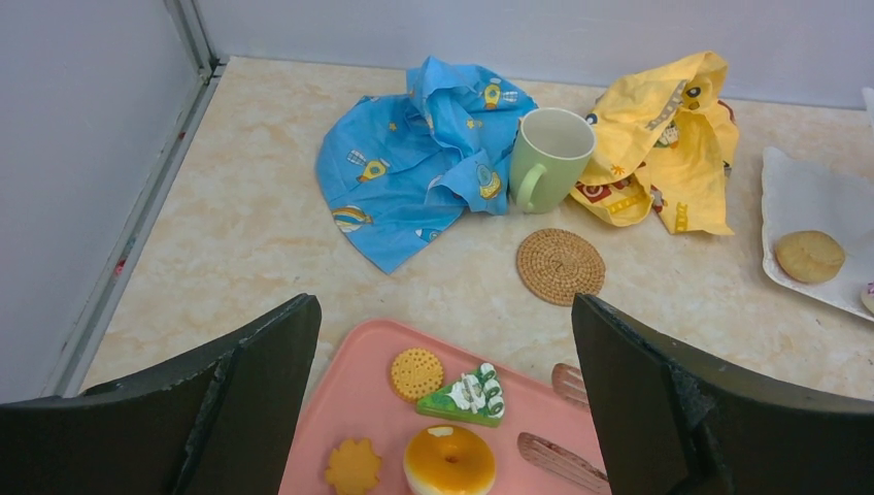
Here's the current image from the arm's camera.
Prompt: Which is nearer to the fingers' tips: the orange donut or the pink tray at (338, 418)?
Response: orange donut

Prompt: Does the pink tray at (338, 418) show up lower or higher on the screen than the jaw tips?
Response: lower

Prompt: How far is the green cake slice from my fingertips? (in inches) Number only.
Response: 9.2

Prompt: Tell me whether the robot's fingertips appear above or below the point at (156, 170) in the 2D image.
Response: below

